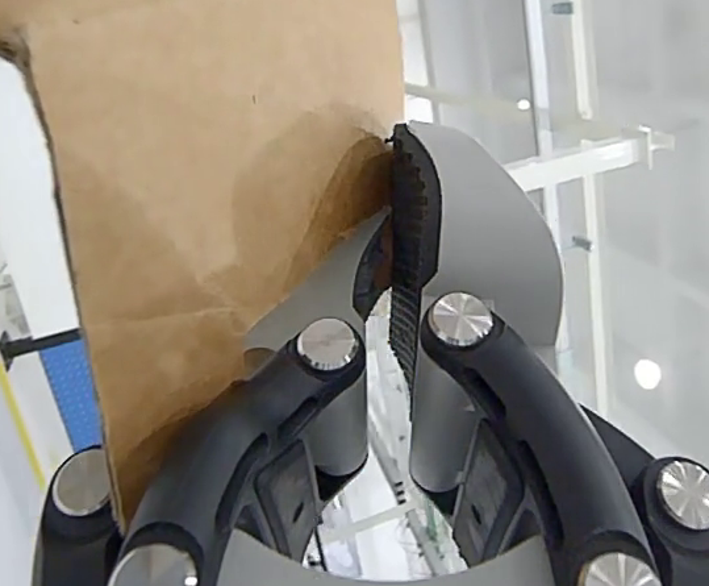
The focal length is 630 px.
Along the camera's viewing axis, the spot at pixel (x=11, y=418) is 2.78m out.
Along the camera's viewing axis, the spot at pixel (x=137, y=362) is 0.08m out.
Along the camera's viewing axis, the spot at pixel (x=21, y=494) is 2.77m out.
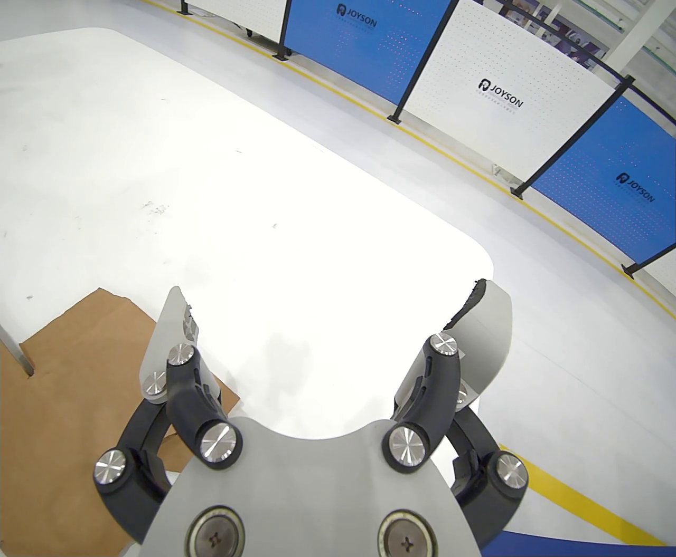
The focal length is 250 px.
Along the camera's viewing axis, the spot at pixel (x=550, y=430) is 1.05m out.
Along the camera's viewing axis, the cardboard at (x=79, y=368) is 0.18m out.
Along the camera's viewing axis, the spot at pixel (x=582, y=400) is 1.20m out.
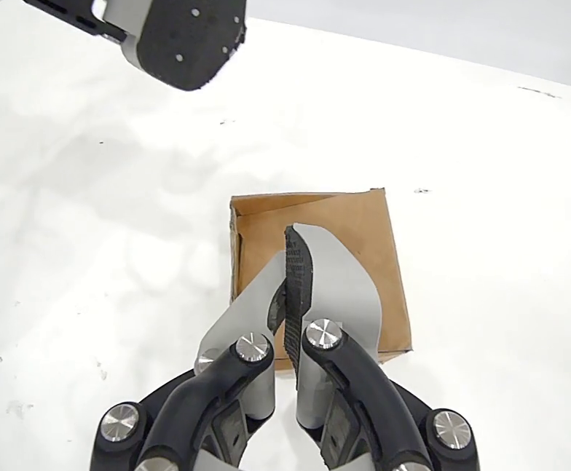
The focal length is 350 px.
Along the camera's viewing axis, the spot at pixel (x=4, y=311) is 0.26m out.
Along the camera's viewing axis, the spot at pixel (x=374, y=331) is 0.09m out.
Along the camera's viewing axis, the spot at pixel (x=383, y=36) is 1.27m out.
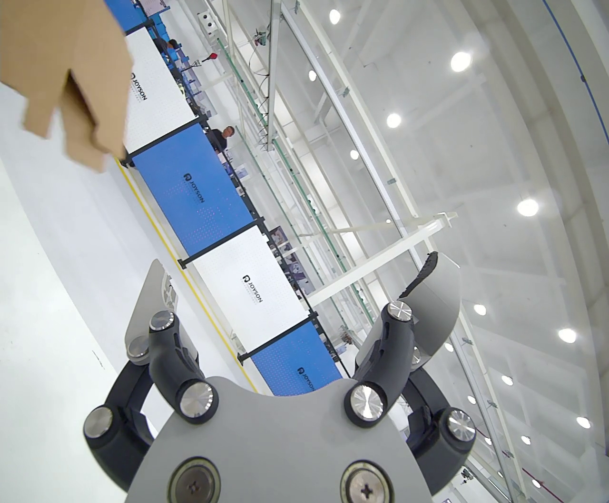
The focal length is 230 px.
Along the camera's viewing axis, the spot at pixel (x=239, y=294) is 2.91m out.
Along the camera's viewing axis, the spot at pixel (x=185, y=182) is 2.73m out.
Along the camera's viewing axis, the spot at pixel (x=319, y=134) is 5.36m out.
